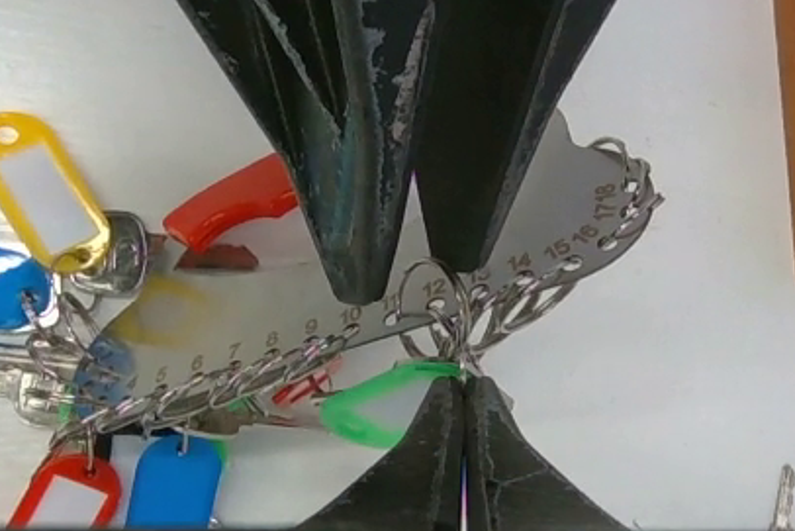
Prompt: Does the red tag at (x=73, y=492) lie more than 0.23 meters away from the gripper's fingertips in a direct line? Yes or no?
Response: No

Prompt: Should the yellow tag at (x=20, y=159) go left or right, in this view, to end up in line with the gripper?
Response: Right

Prompt: As seen in the frame, should the yellow tag at (x=20, y=159) be carried up or down to reach the red tag at (x=73, y=492)?
Response: Down

